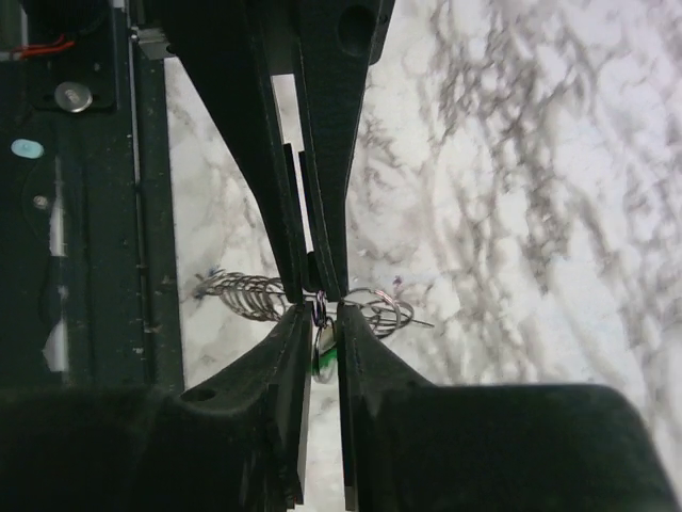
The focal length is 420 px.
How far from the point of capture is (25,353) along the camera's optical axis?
0.341 meters

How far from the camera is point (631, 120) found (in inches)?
20.87

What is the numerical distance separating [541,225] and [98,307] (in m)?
0.460

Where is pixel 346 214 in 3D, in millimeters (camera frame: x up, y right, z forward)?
(45, 3, 423)

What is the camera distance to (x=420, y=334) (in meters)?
0.420

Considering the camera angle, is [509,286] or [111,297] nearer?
[111,297]

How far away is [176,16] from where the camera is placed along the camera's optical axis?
0.079 meters

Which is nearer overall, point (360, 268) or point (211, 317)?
point (211, 317)

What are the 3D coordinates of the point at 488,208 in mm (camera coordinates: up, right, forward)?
(56, 160, 461)

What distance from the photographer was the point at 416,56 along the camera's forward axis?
0.473m

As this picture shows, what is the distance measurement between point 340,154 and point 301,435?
0.071m

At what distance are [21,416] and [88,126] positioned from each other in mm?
431

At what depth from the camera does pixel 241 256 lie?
1.292ft

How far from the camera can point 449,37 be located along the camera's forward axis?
487 millimetres

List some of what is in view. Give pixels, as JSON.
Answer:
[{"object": "green key", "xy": [325, 360]}, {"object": "keyring", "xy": [378, 309]}]

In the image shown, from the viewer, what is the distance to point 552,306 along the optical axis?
0.459m

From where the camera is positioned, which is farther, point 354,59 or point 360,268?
point 360,268
